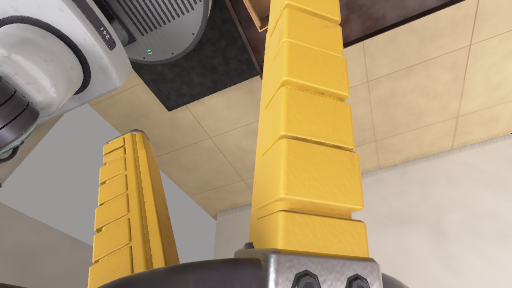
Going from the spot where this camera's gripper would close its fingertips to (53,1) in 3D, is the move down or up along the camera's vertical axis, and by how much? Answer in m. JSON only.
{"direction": "up", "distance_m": 0.208}

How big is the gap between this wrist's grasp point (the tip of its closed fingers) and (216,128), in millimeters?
1609

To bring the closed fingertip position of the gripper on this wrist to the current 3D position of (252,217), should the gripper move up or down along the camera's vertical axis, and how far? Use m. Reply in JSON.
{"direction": "down", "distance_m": 0.035}

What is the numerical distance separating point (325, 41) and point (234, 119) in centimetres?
162.5

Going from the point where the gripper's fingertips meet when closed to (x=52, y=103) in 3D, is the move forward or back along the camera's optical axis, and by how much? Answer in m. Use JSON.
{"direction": "forward", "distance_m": 0.269}

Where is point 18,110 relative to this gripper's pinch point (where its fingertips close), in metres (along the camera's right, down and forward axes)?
(-0.322, -0.030, 0.201)

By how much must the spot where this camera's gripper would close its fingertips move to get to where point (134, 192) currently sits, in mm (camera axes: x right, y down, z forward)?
(-45, 37, -36)

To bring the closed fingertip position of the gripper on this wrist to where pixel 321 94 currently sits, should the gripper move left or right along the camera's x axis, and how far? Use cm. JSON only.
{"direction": "right", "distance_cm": 2.1}

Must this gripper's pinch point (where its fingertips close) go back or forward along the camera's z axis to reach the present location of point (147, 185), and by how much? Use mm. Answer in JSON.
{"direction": "back", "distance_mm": 33}

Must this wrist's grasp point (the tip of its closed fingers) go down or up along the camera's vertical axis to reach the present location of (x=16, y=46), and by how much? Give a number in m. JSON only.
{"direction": "up", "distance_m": 0.126}

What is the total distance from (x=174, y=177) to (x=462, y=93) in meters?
2.16

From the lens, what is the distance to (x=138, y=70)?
1.39 meters

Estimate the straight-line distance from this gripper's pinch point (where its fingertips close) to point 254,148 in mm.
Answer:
1732

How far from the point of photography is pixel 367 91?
1.55 meters

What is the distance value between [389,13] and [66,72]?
2.203ft

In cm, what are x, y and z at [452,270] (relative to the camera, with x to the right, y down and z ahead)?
(116.2, 74.8, 146.1)

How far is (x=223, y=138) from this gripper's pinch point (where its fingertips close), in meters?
1.67

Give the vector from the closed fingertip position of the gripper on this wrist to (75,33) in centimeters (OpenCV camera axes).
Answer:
(-30.4, -17.3, 28.4)

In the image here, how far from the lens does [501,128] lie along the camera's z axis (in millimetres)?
1809

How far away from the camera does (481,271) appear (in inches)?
55.41
